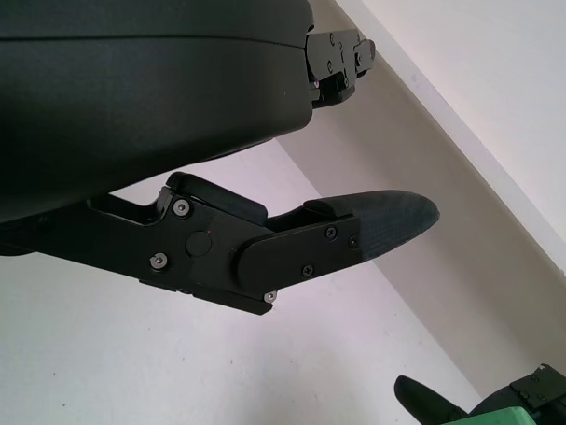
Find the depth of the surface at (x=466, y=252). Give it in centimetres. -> Around 40.1 cm.
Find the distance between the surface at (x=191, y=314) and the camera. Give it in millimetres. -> Around 230 mm.
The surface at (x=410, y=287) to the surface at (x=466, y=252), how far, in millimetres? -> Around 71 mm.
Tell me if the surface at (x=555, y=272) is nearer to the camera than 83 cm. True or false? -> True.
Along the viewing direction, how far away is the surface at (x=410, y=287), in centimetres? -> Around 42.0 cm.
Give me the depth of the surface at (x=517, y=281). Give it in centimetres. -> Around 38.9 cm.
